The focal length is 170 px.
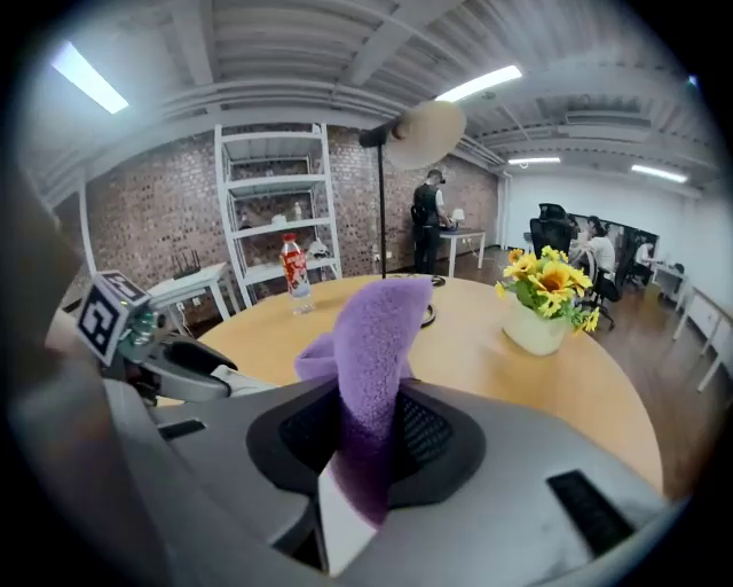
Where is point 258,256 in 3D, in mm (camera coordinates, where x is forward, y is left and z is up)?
(1937, 1368, 422)

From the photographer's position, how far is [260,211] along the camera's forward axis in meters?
1.80

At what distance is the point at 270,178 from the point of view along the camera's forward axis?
4.121ft

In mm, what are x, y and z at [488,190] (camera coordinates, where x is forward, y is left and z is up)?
(3964, -3443, 2831)

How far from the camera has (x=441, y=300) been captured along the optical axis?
0.47m

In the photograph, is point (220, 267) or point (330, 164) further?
point (330, 164)

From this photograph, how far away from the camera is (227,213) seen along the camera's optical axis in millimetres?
1165

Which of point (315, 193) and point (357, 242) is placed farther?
point (357, 242)

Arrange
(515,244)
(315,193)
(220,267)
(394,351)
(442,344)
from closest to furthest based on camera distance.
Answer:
(394,351), (442,344), (220,267), (315,193), (515,244)

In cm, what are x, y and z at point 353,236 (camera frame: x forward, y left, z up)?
(252.0, 21.7, 79.6)

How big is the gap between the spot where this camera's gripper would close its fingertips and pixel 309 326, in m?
0.33

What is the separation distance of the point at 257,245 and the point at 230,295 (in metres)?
0.68

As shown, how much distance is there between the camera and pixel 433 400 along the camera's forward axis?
0.229 ft

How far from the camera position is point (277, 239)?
6.570 feet

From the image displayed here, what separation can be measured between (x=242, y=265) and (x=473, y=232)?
354.1cm

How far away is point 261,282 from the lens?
6.642ft

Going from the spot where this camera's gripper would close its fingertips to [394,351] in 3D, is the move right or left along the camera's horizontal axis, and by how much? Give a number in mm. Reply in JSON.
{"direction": "right", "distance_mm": 21}

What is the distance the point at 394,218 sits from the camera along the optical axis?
2.78 meters

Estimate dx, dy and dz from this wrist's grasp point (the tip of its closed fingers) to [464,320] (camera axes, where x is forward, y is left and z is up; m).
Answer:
(0.268, -0.234, -0.019)

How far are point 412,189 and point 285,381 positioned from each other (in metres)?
3.34

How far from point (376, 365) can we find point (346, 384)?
0.064 ft

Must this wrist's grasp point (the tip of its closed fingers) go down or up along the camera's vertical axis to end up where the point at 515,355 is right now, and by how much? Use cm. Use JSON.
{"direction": "down", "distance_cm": 6.9}

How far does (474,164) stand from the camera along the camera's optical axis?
134.62 inches

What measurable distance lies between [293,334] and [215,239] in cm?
216.4

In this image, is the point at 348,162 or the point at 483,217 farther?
the point at 483,217

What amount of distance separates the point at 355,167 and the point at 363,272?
63.01 inches

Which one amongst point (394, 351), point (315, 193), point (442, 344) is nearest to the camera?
point (394, 351)
